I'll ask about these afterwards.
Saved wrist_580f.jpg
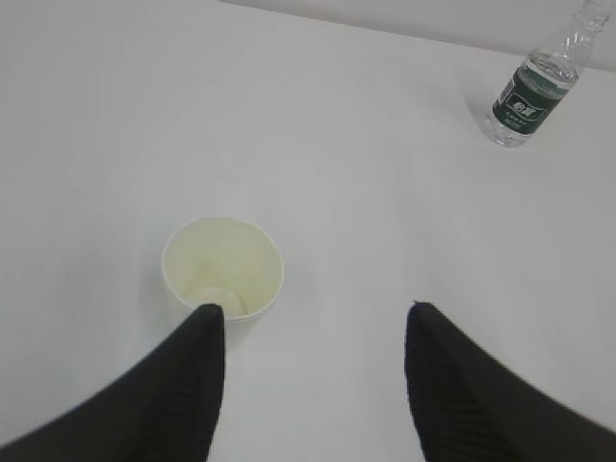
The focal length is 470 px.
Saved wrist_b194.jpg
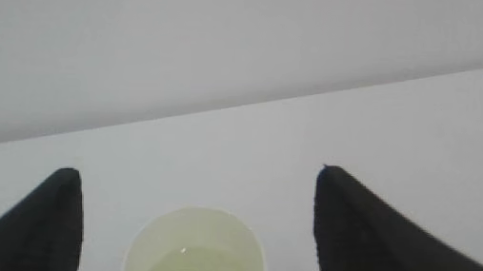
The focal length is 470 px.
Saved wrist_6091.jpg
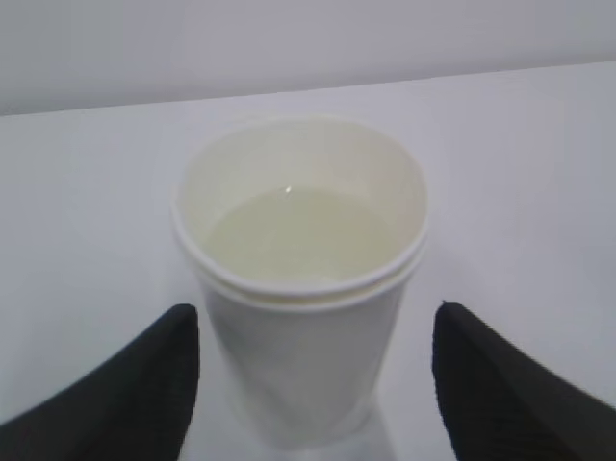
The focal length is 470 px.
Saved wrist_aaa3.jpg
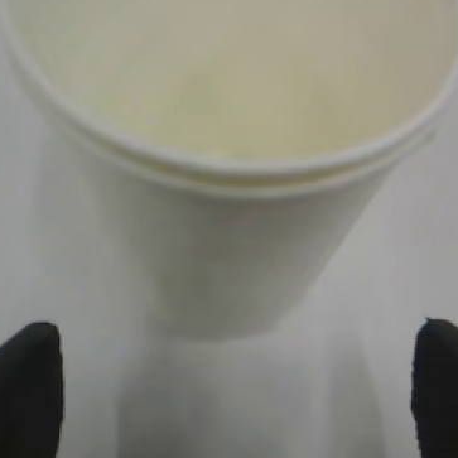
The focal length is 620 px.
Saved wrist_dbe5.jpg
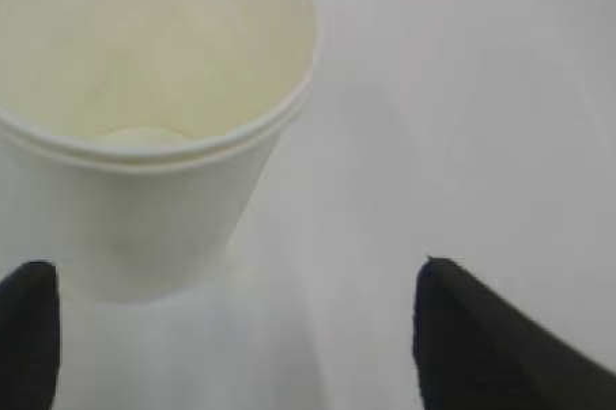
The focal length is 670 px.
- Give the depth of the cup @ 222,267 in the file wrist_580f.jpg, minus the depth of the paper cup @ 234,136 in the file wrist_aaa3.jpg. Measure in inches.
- 6.7 inches.
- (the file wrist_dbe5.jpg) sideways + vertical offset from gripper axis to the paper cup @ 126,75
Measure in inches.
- 1.2 inches left and 0.9 inches up.
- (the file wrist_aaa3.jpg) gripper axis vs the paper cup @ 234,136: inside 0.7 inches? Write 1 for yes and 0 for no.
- 0
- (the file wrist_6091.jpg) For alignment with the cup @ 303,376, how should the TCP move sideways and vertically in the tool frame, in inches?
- 0.2 inches left and 1.6 inches down.
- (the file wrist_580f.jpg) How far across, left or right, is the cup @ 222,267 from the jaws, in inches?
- 2.6 inches left.
